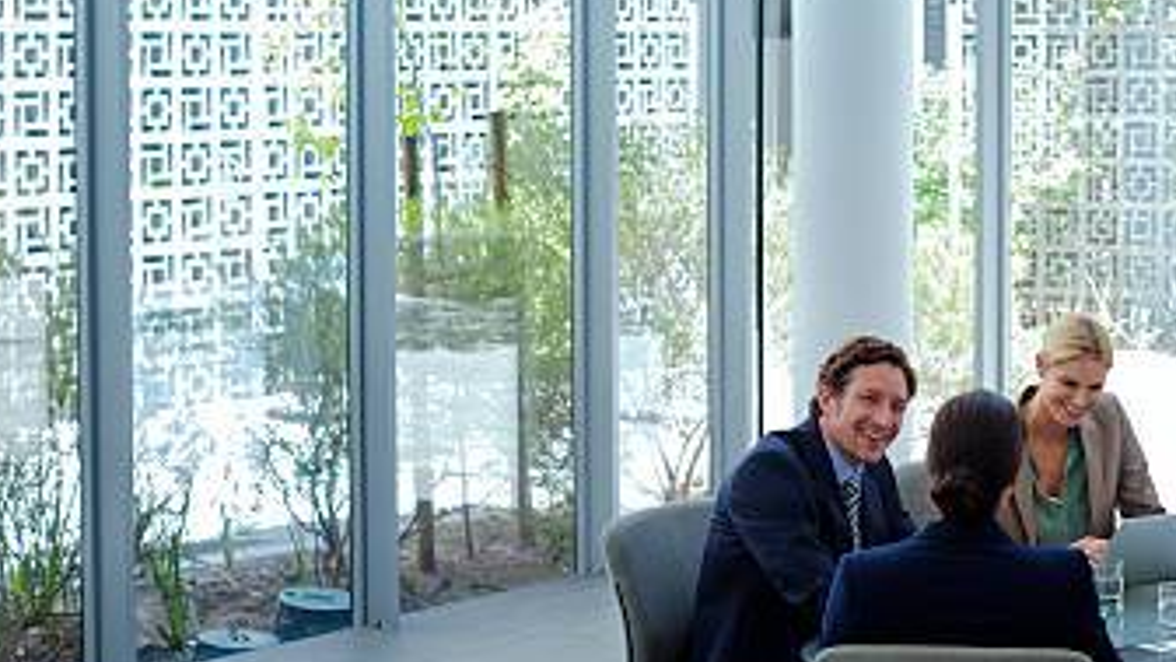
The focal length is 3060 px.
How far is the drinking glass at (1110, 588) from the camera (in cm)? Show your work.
Edges: (1107, 553), (1111, 622)
Real size ~ 13.9 cm
Apparent size = sqrt((1111 - 1107)**2 + (622 - 553)**2) = 69 px
Distance from the camera = focal length * real size / apparent size = 3060 * 13.9 / 69 = 616.4 cm
